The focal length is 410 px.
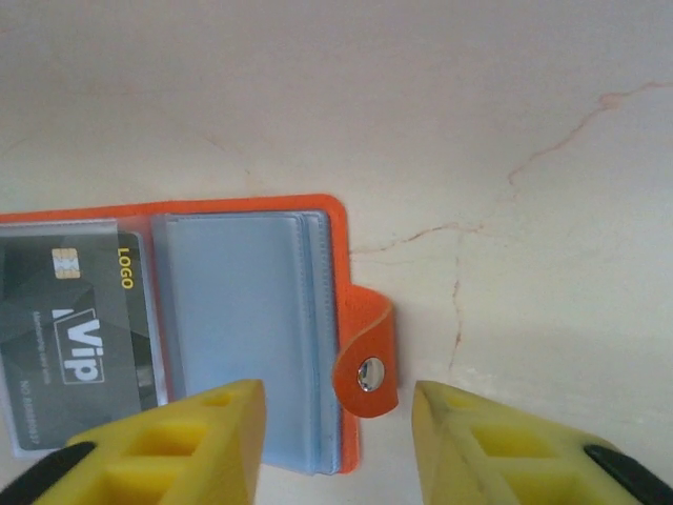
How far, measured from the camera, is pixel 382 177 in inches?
5.04

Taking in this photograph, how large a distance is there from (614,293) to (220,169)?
0.130 metres

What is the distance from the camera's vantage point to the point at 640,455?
0.379ft

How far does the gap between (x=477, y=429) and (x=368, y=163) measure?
83 mm

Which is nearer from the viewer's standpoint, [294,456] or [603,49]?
[603,49]

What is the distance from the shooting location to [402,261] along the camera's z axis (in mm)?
131

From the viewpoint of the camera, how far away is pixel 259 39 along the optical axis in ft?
0.441

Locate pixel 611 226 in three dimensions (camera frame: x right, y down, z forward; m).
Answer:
(0.073, -0.007, 0.108)

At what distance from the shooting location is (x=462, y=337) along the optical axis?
0.128 metres

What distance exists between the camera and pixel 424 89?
0.390ft

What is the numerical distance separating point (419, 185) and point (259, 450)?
3.29 inches

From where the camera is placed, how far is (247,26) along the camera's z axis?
0.135 metres

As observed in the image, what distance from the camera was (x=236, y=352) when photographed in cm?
15.2

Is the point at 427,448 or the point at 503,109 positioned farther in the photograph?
the point at 503,109

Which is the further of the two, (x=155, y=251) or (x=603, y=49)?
(x=155, y=251)

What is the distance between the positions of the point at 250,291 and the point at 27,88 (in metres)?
0.137

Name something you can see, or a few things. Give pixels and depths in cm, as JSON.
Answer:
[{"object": "dark card", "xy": [74, 337], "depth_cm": 15.7}]

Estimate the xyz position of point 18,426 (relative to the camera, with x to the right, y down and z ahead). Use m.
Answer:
(-0.128, 0.070, 0.165)
